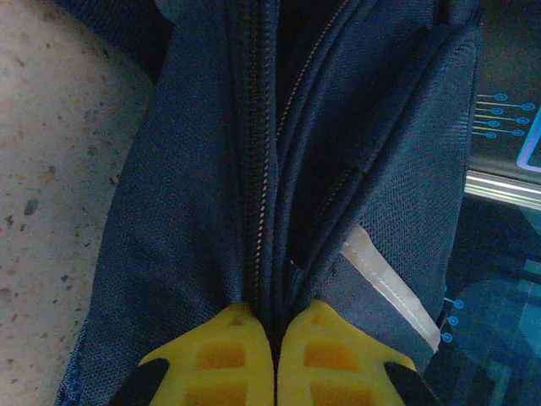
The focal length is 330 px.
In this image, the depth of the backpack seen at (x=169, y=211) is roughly 9.2 cm.
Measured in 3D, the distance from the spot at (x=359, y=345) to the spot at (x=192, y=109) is 6.8 cm.
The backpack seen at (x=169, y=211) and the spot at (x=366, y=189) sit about 5.5 cm from each other.
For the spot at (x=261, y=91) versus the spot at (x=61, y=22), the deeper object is the spot at (x=61, y=22).
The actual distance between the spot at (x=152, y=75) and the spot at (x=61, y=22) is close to 2.9 cm.
